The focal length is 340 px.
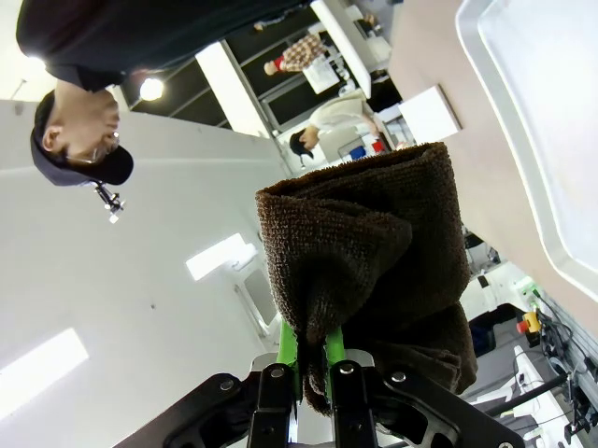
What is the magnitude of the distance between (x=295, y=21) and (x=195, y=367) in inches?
239.56

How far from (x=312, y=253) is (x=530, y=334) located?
3.993 ft

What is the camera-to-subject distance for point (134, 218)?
7.422 feet

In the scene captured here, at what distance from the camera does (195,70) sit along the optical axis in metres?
5.82

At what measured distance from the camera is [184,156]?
3.17 metres

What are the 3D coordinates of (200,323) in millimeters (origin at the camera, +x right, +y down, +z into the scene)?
(-740, 693, 2428)

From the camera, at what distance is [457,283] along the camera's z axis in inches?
5.55

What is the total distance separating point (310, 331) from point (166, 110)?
21.258ft

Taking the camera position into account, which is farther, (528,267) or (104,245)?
(104,245)

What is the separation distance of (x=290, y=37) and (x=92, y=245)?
5.58 meters

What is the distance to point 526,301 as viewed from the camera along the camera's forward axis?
86.3cm

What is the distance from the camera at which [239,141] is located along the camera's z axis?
4571mm

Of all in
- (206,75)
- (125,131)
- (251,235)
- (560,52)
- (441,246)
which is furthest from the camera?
(206,75)

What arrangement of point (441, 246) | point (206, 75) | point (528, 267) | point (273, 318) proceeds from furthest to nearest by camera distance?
point (206, 75) > point (273, 318) > point (528, 267) > point (441, 246)

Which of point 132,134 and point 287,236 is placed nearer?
point 287,236

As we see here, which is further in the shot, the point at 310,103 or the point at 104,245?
the point at 310,103

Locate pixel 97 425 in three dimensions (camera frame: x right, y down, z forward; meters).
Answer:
(-1.054, 1.017, 1.353)

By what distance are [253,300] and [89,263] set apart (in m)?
1.66

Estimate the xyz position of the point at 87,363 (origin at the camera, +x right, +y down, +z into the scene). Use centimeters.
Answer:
(-114.0, 71.3, 148.9)

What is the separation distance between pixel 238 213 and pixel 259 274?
0.74 metres

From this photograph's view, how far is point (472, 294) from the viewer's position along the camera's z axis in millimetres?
938

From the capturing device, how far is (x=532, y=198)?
376 mm

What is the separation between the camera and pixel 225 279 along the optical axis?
2.95 metres
